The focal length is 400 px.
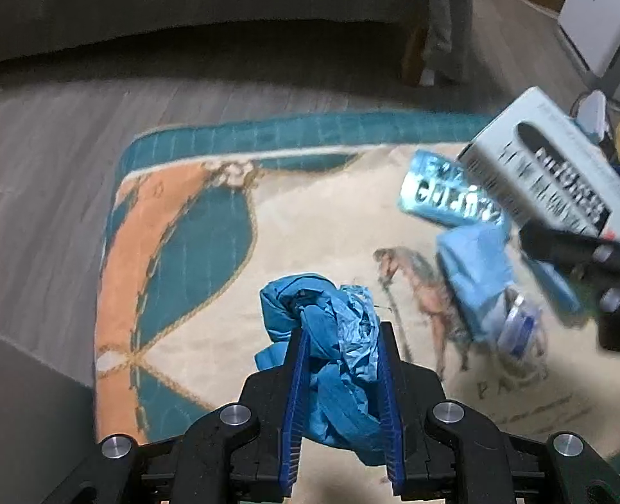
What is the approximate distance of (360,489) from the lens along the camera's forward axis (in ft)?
0.69

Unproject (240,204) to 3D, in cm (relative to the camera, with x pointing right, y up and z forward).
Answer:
(-5.6, 3.8, 31.2)

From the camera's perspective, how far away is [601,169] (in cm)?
15.7

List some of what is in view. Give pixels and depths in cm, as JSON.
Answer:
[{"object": "medicine box", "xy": [556, 165], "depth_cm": 15.3}, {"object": "rug", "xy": [215, 268], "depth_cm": 28.6}, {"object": "silvery blue blister pack", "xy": [450, 197], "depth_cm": 31.5}, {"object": "crumpled blue glove", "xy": [328, 364], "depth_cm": 11.0}]

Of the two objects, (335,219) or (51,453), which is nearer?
(51,453)

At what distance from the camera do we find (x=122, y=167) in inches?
13.47

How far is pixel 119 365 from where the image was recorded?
243mm

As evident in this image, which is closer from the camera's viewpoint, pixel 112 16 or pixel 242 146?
pixel 242 146

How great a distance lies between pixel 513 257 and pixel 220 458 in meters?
0.30

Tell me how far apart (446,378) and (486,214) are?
142 millimetres

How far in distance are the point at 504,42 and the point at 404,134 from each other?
916 millimetres

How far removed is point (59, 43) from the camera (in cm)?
74.7

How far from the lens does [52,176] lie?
63.0cm

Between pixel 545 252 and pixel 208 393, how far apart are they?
21.0 cm

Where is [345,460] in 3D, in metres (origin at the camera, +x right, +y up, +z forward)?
(0.020, -0.129, 0.220)

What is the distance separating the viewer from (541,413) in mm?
231

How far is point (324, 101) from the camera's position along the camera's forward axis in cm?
73.6

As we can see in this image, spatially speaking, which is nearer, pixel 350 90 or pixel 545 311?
pixel 545 311
